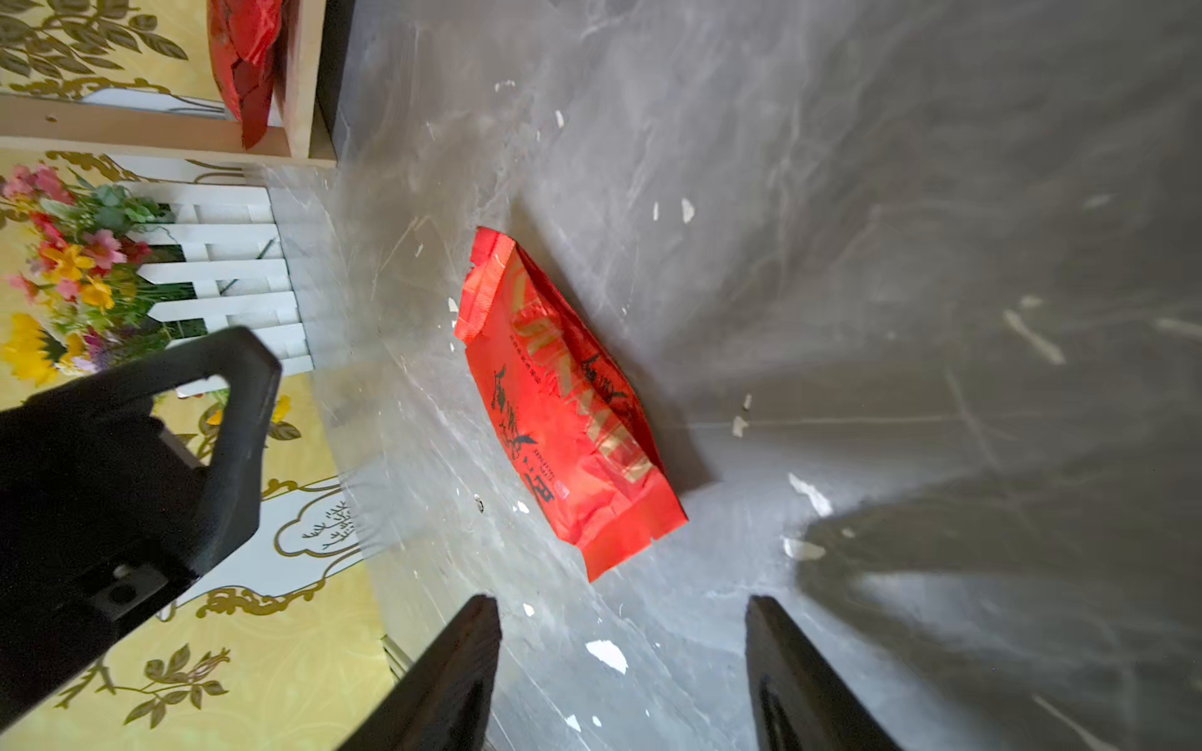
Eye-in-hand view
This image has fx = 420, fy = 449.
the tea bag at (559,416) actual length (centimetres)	10.3
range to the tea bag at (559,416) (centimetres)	12.8
